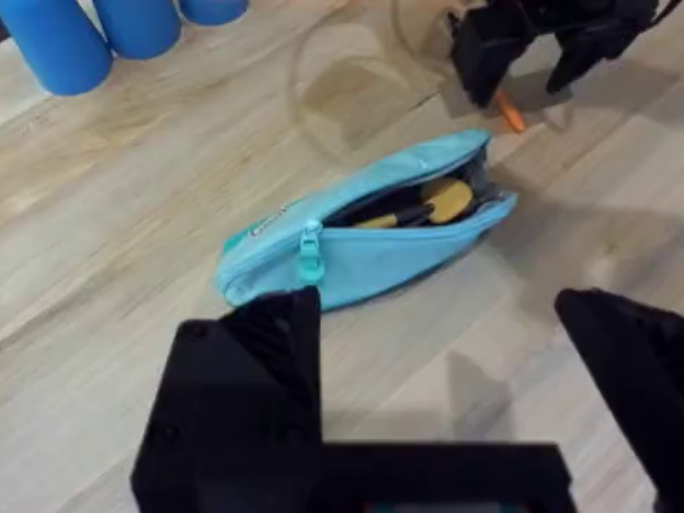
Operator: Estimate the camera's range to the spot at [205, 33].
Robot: 20.3 in.
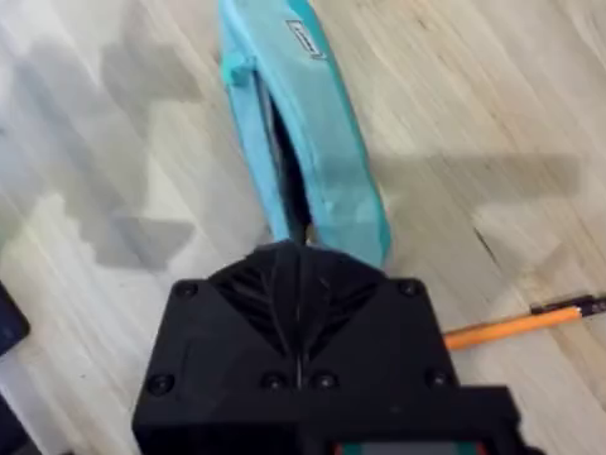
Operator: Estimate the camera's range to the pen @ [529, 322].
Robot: 13.9 in.
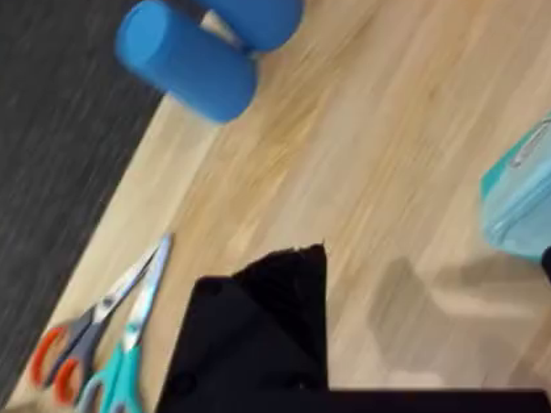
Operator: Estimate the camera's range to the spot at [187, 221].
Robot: 18.2 in.
